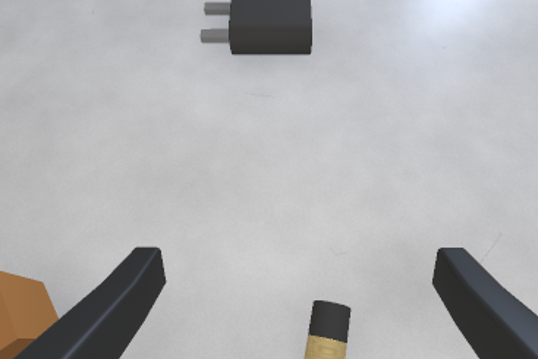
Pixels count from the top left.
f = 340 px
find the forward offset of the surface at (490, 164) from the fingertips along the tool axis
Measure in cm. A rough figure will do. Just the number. 5
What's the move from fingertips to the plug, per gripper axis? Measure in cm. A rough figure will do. left: 2, up: 9, forward: 9
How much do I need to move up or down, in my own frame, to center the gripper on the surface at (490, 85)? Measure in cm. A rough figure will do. up: 6
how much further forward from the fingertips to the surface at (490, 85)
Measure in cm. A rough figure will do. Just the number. 9
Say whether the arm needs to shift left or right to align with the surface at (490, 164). right
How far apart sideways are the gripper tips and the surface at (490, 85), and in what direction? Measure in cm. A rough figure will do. right: 10
